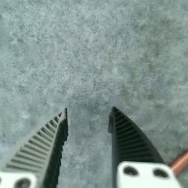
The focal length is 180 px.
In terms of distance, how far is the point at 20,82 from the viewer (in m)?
0.132

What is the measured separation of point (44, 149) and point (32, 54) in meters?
0.076

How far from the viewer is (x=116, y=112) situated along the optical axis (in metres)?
0.122

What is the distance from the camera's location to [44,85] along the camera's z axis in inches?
5.22

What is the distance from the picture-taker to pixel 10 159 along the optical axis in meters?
0.082

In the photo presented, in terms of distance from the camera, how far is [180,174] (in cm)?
13.9

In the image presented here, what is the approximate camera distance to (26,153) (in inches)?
3.39

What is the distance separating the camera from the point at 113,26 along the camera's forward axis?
13.0 cm

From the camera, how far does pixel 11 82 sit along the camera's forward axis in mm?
132

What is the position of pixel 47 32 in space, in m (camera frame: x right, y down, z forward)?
(-0.035, -0.046, 0.134)

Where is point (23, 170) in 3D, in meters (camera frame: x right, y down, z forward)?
(-0.031, 0.034, 0.076)

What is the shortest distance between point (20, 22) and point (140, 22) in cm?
9.0

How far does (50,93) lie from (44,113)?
16 millimetres

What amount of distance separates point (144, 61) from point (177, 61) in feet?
0.079
